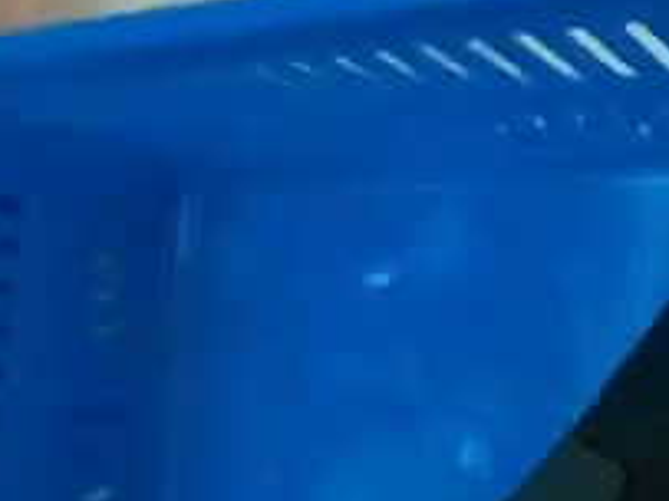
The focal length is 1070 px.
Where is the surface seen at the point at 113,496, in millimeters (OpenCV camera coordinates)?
(-36, 42, 201)

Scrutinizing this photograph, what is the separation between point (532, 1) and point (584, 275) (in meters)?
0.062

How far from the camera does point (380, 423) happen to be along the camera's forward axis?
0.597 feet

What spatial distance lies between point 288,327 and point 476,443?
0.133 feet

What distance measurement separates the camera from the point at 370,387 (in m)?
0.184

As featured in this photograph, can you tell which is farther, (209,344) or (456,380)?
(209,344)

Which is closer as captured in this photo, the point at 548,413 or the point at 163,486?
the point at 548,413

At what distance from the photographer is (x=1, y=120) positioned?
18.3 centimetres

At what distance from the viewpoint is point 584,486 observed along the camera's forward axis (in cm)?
6.5

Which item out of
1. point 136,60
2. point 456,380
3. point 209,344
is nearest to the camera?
point 136,60

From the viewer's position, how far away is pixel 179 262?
0.207 meters

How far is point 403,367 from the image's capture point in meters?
0.181

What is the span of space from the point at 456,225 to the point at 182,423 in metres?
0.063

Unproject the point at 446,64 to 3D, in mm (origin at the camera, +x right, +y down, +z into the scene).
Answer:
(14, -24, 134)

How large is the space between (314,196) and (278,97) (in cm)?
3.9

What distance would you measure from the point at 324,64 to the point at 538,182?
47mm

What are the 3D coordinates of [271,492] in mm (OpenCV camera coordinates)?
(-9, 41, 193)

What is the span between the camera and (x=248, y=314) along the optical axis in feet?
0.650

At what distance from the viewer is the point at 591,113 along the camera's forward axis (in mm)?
143

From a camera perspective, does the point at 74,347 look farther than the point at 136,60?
Yes

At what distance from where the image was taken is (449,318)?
0.177 meters

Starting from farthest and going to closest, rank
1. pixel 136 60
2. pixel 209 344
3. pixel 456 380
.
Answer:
pixel 209 344 > pixel 456 380 > pixel 136 60
